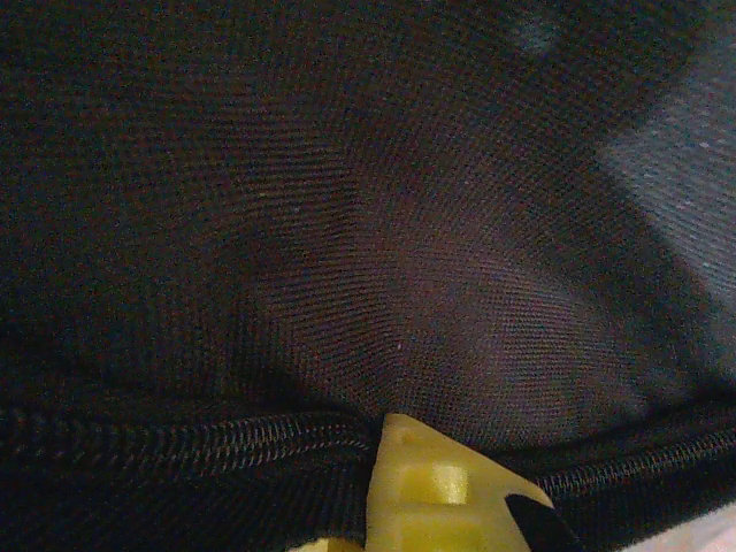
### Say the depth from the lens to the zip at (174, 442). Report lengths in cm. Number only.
6.7

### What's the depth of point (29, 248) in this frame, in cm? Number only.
6.9

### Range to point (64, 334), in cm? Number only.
7.1

